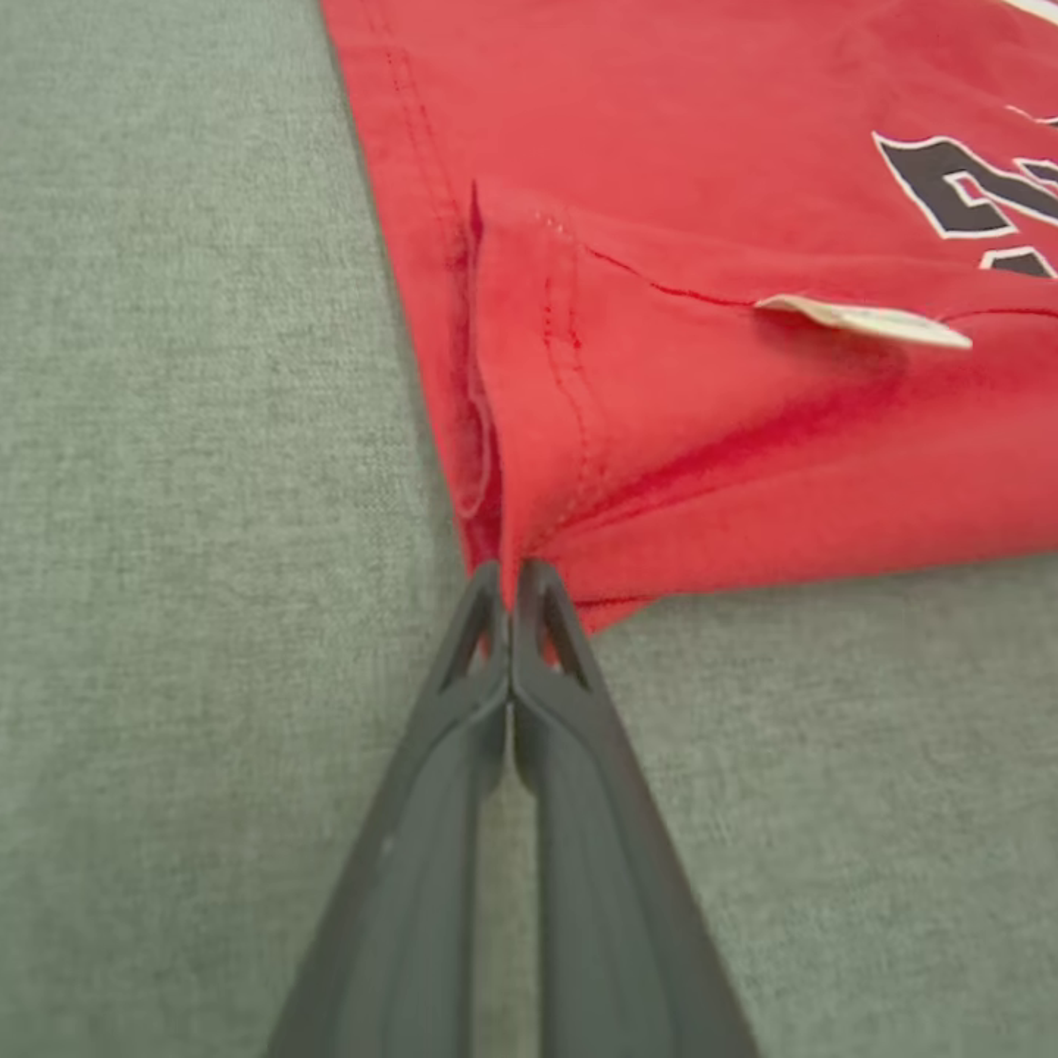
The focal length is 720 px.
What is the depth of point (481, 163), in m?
0.165
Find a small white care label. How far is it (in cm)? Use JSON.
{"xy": [872, 321], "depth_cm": 14.8}
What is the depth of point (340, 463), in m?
0.121
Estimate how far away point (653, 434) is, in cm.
12.6
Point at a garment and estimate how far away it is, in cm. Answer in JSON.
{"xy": [656, 159], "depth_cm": 17.8}
